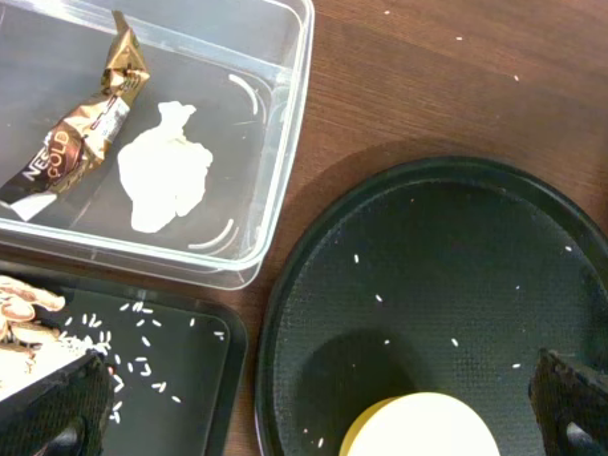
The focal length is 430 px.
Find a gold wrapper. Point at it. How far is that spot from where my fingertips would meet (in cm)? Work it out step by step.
Where the fingertips would meet: pixel (320, 374), depth ≈ 9.5 cm
Gold wrapper: pixel (80, 136), depth ≈ 29.3 cm
Forward = object depth - fingertip depth = 29.3 - 9.5 = 19.8 cm
Right of the fingertips ≈ -16.7 cm
Down from the fingertips ≈ -9.2 cm
Straight-line distance = √(forward² + right² + down²) = √(19.8² + (-16.7)² + (-9.2)²) = 27.5 cm
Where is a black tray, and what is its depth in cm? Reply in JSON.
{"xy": [490, 267], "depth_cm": 38.6}
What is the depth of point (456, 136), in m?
0.41
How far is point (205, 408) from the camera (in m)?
0.31
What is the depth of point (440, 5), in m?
0.44
